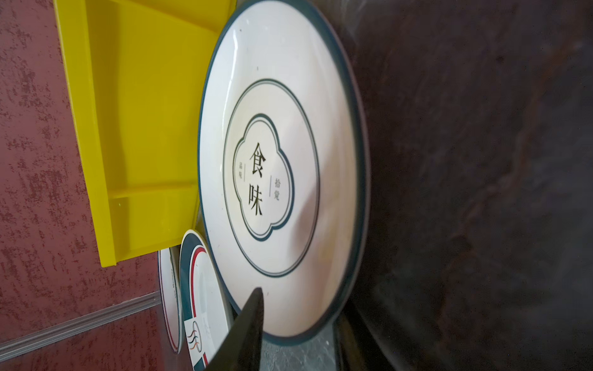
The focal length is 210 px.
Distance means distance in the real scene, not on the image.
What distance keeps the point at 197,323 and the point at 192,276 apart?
0.058 metres

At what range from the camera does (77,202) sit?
18.99 inches

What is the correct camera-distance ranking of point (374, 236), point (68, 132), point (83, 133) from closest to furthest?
point (374, 236), point (83, 133), point (68, 132)

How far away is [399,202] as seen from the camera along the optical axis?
77 millimetres

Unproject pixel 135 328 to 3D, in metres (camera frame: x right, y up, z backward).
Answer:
(-0.577, -0.479, -0.766)

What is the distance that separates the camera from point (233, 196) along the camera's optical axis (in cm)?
17.2

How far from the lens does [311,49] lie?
0.086 metres

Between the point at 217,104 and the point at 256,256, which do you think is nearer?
the point at 256,256

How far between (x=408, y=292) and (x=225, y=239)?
5.51 inches

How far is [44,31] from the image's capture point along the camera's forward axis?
0.311 m

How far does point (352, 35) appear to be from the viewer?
0.086 m

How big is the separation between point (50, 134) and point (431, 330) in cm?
60.4

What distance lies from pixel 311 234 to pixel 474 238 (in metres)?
0.061

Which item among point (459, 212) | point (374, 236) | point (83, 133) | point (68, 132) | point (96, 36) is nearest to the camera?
point (459, 212)

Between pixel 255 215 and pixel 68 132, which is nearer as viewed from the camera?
pixel 255 215

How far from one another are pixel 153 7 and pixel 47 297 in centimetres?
86.1

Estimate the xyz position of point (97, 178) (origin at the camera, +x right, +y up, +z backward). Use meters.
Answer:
(-0.166, 0.006, -0.175)

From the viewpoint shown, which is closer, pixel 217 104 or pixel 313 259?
pixel 313 259

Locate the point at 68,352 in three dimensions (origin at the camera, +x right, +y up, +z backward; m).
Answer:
(-0.712, -0.487, -0.669)

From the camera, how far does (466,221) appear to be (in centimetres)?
6.3

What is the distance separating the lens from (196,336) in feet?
0.926

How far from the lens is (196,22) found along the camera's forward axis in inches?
5.95

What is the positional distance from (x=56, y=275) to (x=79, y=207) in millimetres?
234
